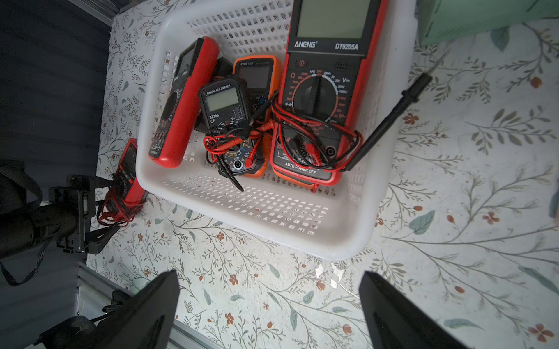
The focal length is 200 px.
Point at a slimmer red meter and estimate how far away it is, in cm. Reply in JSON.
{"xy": [179, 105], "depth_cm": 28.1}
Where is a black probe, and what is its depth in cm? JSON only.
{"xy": [390, 118], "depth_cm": 15.1}
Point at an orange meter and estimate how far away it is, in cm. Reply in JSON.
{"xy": [257, 75], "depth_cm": 30.4}
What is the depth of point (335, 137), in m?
0.204
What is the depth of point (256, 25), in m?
0.279
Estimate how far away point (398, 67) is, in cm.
16.7
